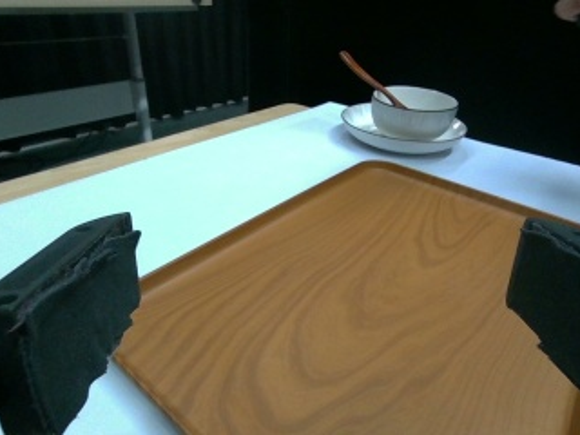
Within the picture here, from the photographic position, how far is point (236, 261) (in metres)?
0.321

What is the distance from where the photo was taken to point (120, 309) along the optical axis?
0.274 feet

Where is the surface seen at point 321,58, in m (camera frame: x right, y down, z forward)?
(0.090, -0.449, 1.113)

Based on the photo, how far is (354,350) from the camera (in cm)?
24.9

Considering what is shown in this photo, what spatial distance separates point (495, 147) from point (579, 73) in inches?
7.64

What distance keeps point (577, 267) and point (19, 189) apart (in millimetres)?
525

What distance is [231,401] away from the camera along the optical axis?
0.215m

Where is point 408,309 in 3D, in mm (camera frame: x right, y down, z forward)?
(85, 66, 283)

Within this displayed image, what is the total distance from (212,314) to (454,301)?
176 millimetres

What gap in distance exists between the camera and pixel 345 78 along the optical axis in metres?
1.052

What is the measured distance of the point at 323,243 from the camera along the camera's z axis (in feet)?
1.144

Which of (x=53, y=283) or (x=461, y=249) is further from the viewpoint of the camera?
(x=461, y=249)

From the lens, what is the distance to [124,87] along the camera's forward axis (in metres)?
1.801

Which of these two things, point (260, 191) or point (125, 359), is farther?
point (260, 191)

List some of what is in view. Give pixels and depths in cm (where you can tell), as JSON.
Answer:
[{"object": "brown wooden spoon", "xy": [367, 77]}, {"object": "white saucer", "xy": [372, 135], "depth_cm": 53.0}, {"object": "bowl", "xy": [415, 111], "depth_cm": 49.4}]

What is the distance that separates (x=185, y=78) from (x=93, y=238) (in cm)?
272.4

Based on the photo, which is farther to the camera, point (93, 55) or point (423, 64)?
point (93, 55)

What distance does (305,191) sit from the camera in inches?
16.13
